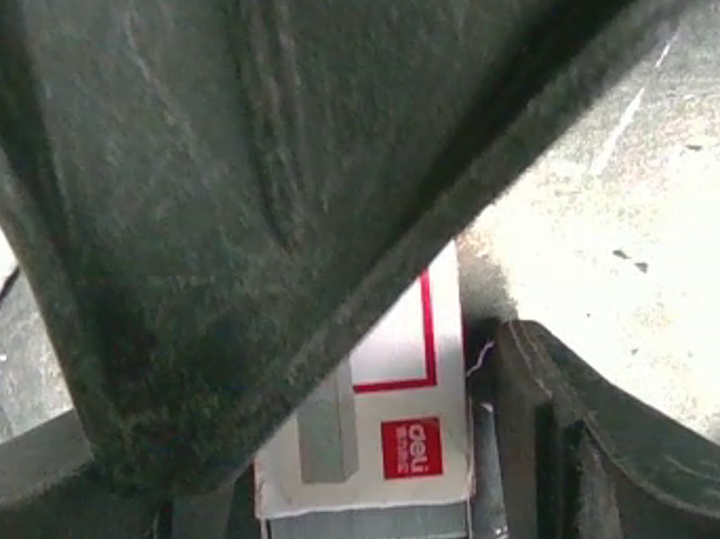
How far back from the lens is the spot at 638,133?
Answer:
roughly 15.4 centimeters
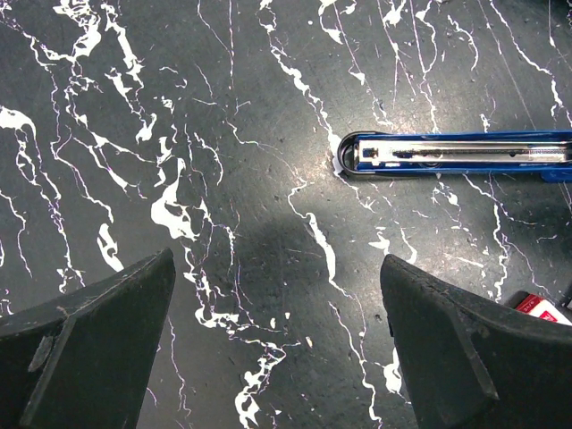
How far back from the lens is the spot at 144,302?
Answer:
roughly 11.6 centimeters
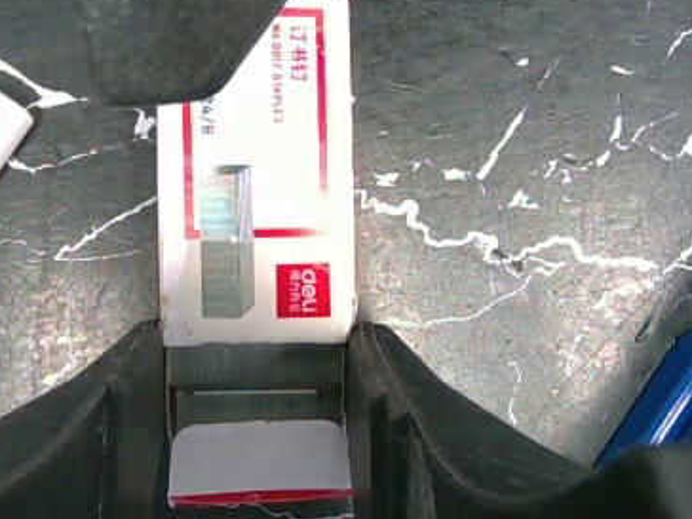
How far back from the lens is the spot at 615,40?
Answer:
roughly 16.4 centimeters
